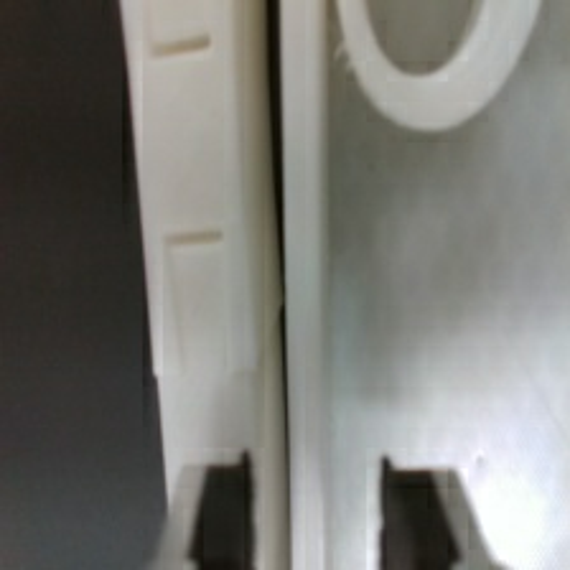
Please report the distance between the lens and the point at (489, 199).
9.2 cm

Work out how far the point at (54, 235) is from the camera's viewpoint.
11.3 cm

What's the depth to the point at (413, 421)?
10.1 cm

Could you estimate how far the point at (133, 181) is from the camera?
10.7 cm

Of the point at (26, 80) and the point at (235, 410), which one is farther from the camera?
the point at (26, 80)

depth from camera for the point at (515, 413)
9.7 cm

